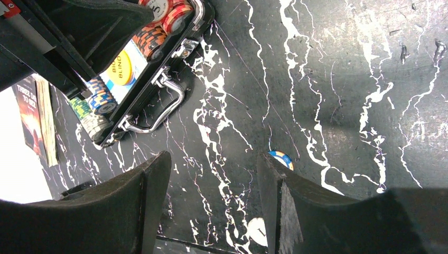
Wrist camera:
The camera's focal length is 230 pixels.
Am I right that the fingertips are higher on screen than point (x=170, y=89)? No.
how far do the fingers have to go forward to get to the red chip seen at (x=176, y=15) About 6.0in along the axis.
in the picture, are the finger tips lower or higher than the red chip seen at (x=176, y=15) In the picture, the finger tips appear lower than the red chip seen at (x=176, y=15).
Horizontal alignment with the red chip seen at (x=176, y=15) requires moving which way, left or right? From what I can see, left.
